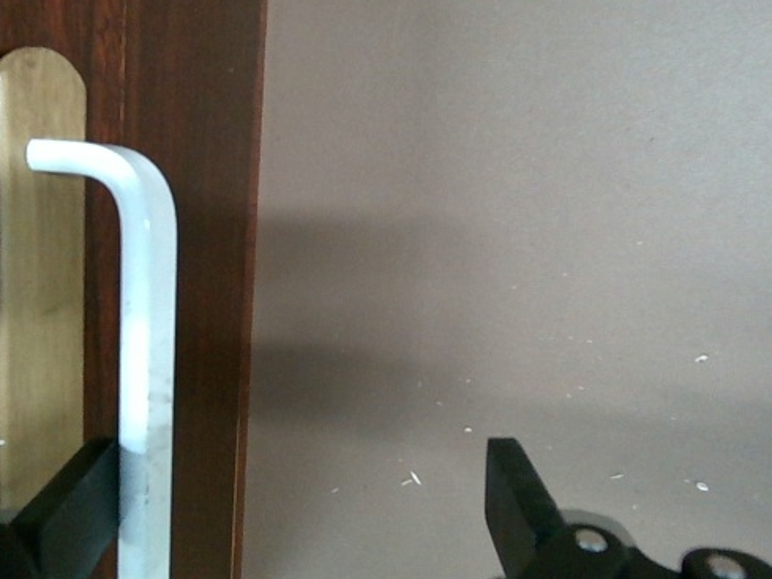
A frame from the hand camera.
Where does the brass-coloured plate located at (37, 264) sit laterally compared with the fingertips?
From here, 6.6 centimeters left.
